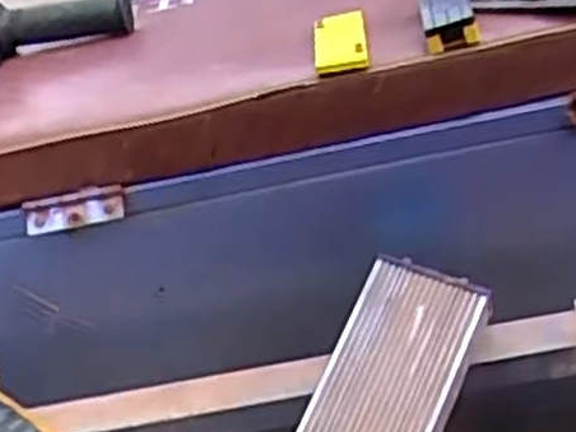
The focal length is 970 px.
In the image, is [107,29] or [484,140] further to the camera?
[107,29]

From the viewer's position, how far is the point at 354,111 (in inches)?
26.82

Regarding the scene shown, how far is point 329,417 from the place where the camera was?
2.086ft

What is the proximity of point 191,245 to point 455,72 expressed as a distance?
23.7cm

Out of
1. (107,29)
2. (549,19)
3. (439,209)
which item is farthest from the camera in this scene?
(107,29)

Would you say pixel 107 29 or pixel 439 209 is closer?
pixel 439 209

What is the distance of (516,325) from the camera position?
694 mm

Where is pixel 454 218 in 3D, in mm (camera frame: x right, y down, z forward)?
(127, 2, 736)

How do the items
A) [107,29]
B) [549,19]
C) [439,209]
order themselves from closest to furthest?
[549,19] → [439,209] → [107,29]

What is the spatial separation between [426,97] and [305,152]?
0.310ft

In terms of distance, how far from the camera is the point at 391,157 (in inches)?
27.54

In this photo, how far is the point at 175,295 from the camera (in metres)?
0.768

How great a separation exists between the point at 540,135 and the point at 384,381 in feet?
0.685

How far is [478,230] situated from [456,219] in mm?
20

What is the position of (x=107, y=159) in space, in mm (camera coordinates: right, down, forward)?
(-129, -40, 697)

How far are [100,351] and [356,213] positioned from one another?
0.239 meters

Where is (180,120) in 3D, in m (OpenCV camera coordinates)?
(-0.076, -0.067, 0.686)

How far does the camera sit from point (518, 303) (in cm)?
78.4

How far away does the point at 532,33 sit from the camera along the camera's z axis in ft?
2.152

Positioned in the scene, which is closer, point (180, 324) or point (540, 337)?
point (540, 337)

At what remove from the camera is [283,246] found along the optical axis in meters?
0.751

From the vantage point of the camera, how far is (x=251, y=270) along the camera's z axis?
762mm

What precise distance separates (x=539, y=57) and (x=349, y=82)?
131 millimetres
